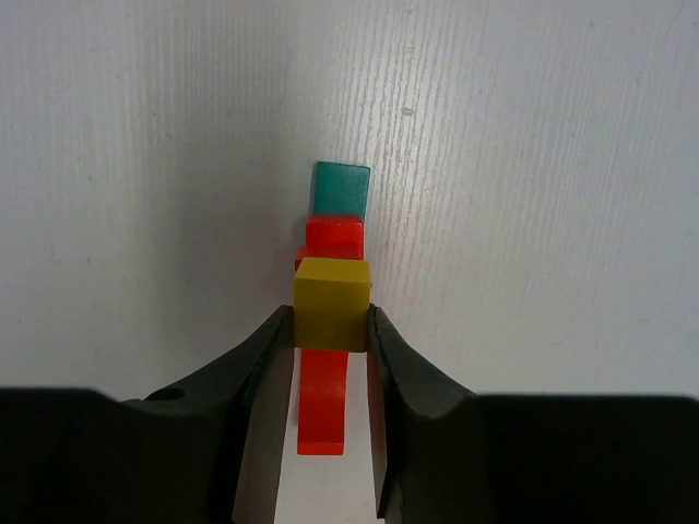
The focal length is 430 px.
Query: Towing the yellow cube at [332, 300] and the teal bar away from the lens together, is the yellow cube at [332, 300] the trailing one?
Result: Yes
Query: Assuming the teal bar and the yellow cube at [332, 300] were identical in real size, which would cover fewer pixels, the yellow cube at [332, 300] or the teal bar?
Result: The teal bar
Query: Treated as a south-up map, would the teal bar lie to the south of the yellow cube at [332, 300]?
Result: Yes
